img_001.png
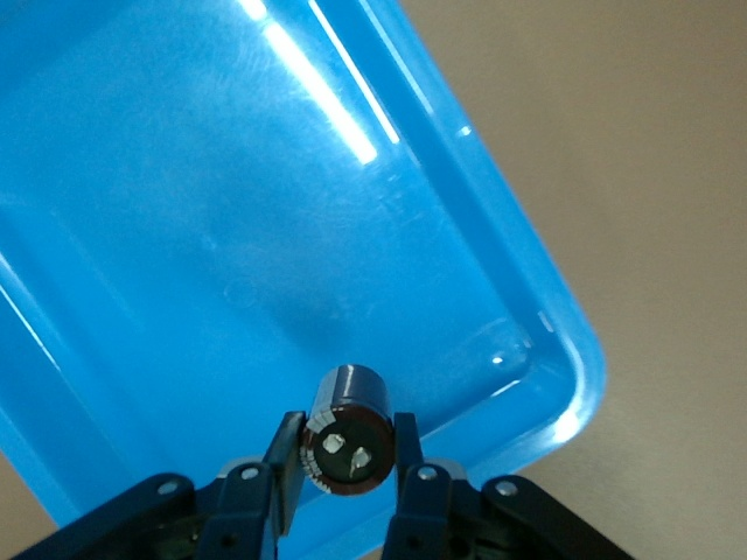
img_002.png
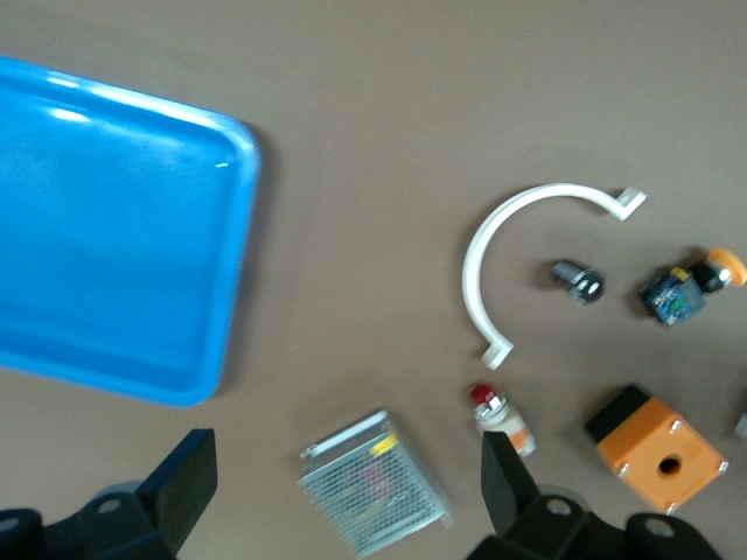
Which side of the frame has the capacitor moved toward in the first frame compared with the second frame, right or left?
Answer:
left
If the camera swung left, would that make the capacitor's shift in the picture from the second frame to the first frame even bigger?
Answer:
no
